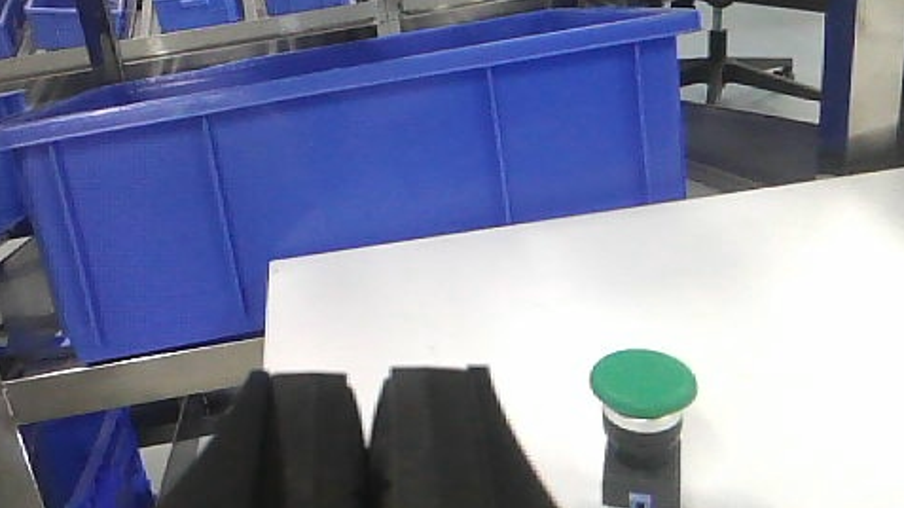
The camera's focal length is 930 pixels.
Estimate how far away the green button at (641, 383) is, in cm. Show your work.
Real size ≈ 3.6 cm
Endpoints: (592, 383), (696, 383)
Apparent size = 696 - 592 = 104 px
Distance = focal length × real size / apparent size = 930 × 3.6 / 104 = 32.2 cm
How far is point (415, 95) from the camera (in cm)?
61.0
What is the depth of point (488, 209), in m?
0.639
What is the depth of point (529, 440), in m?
0.414
